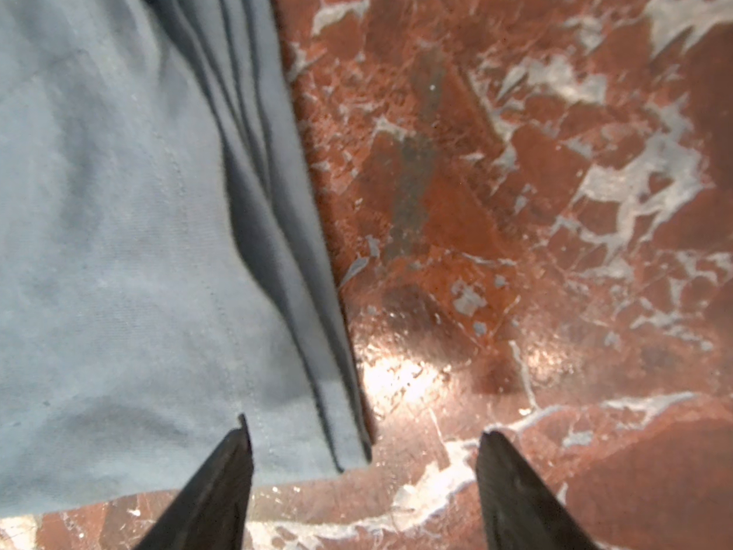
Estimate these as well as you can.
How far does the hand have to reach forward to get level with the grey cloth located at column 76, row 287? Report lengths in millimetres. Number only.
30
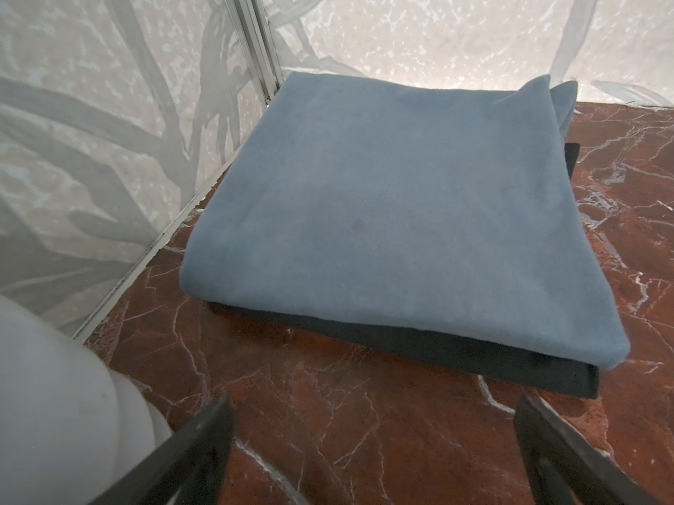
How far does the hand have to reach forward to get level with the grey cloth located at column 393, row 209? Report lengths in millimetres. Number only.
106
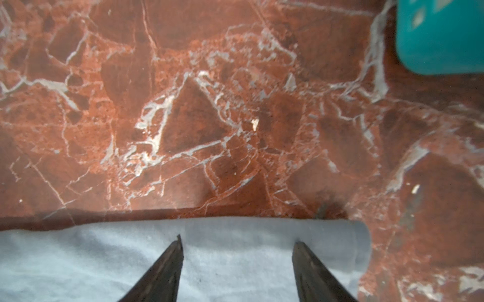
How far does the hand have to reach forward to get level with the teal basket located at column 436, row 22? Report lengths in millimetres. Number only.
15
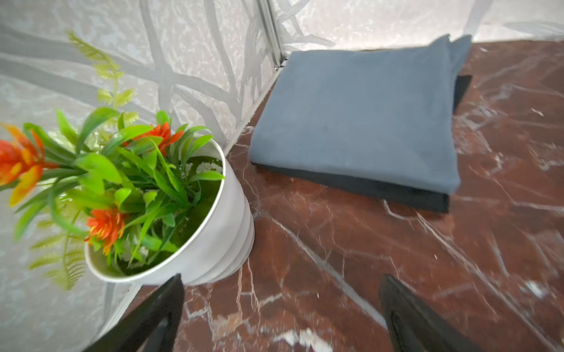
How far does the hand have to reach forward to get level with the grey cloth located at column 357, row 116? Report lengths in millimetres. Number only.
190
